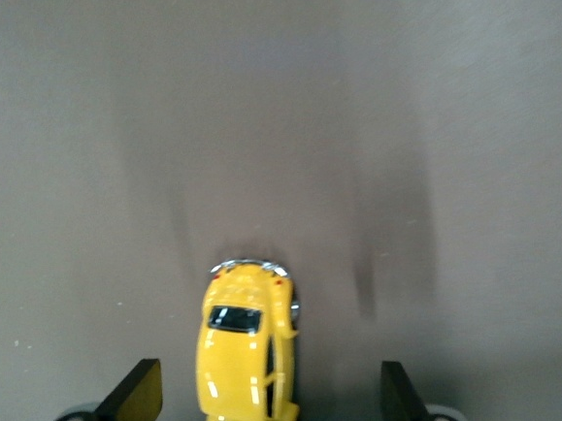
Q1. How far to the side of the end effector does the tiny yellow beetle toy car at (249, 363) lie? [millimetres]
A1. left 12

Q2. Tell me the along-axis distance from the gripper's tips to the tiny yellow beetle toy car at (249, 363). [millimetres]
A2. 7

